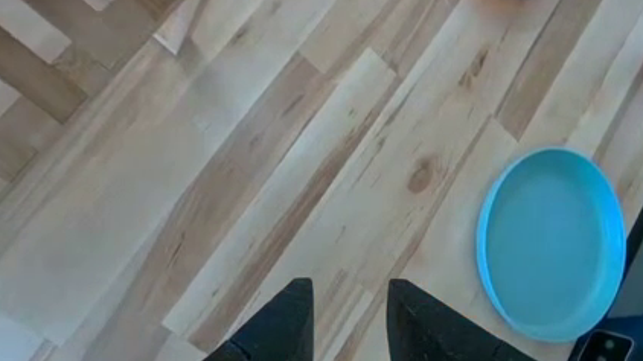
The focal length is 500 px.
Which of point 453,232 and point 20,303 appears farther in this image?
point 453,232

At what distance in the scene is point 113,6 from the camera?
0.191 m

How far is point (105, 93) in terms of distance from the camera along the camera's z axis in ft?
1.130

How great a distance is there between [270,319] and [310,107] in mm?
335

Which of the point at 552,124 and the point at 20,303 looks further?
the point at 552,124

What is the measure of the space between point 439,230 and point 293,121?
0.166 m

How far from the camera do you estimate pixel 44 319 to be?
0.316 metres

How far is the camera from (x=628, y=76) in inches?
22.32

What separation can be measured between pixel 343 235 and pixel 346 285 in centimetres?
4.2

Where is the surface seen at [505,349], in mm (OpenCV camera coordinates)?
(27, 25, 71)

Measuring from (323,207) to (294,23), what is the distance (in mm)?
151

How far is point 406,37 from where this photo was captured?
44.9 cm

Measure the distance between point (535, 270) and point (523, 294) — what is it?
0.094 ft

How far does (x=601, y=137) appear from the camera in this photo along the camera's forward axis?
0.542m

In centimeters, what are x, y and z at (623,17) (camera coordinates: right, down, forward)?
(34.0, -18.2, 57.0)

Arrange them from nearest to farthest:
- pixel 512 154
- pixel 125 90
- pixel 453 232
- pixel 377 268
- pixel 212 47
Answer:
pixel 125 90 → pixel 212 47 → pixel 377 268 → pixel 453 232 → pixel 512 154

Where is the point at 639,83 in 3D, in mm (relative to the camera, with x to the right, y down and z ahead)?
(362, -110, 574)

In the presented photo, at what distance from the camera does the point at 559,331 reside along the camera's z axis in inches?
18.86

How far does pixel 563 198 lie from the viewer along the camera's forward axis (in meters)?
0.508

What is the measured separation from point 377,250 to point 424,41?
194 mm

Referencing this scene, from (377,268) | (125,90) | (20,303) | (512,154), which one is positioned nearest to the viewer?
(20,303)

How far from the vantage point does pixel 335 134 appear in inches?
16.28

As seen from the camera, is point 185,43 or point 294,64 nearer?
point 185,43
